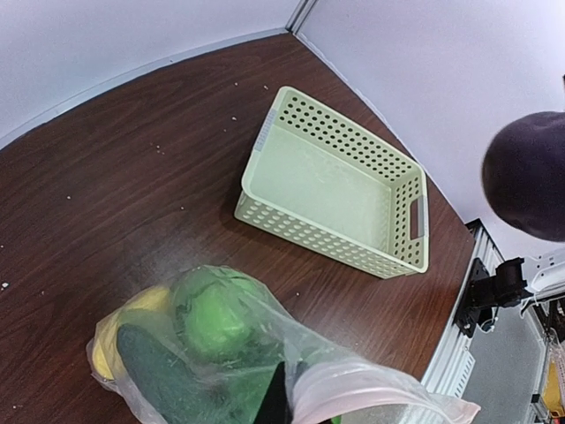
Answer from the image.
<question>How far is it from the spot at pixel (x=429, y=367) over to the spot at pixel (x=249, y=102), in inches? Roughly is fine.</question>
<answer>Approximately 22 in</answer>
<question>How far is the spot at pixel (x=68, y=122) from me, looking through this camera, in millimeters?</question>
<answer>Approximately 334 mm</answer>
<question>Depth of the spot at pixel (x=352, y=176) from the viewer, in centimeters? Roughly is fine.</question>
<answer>Approximately 52 cm</answer>
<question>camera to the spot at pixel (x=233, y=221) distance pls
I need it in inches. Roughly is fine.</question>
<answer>Approximately 16 in</answer>
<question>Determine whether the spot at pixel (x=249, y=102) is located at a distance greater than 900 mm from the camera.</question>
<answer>No</answer>
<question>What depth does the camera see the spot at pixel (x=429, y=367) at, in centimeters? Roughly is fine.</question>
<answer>Approximately 44 cm</answer>
